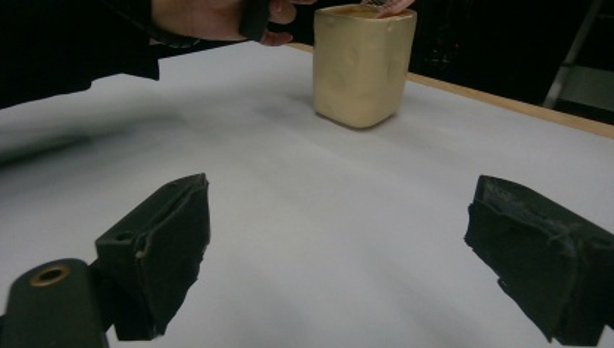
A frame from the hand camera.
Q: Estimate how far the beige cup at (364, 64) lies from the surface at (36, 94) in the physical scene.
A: roughly 28.6cm
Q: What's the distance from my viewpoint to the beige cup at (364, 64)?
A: roughly 29.6cm
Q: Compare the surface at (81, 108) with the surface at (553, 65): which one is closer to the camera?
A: the surface at (81, 108)
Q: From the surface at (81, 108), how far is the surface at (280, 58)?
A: roughly 32.0cm
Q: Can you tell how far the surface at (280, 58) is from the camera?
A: roughly 56.9cm
